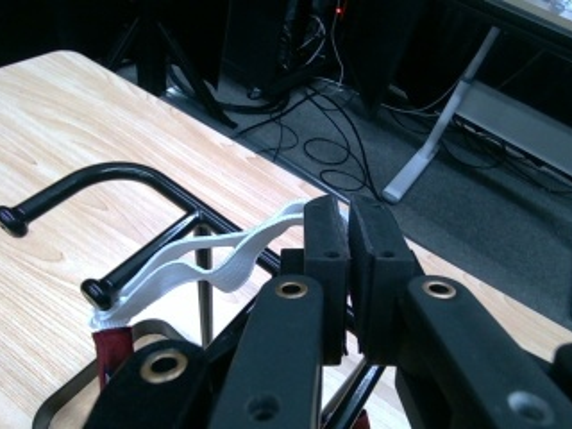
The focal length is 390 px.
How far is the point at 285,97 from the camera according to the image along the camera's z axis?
169.9 cm

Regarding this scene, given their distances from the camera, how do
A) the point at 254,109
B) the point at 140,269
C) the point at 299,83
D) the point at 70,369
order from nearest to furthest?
the point at 140,269 → the point at 70,369 → the point at 254,109 → the point at 299,83

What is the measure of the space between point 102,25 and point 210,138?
3.867 ft

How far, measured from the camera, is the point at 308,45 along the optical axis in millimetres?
1719

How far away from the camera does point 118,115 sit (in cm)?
49.4

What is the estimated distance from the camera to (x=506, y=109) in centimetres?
133.7

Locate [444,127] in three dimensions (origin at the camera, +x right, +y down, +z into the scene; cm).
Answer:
(61.4, -33.7, 146.8)

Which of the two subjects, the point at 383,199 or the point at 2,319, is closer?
the point at 2,319

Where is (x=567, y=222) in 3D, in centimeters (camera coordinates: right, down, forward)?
(114.3, 3.3, 149.8)

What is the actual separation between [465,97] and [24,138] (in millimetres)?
1398

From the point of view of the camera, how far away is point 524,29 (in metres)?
0.775

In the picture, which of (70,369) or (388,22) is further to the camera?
(388,22)

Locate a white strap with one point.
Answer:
(218, 256)

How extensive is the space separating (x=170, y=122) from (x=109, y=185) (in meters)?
0.128

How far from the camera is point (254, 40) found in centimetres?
150.8

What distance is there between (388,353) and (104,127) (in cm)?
47.6

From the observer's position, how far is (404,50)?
134.6cm

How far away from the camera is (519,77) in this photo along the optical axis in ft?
4.803
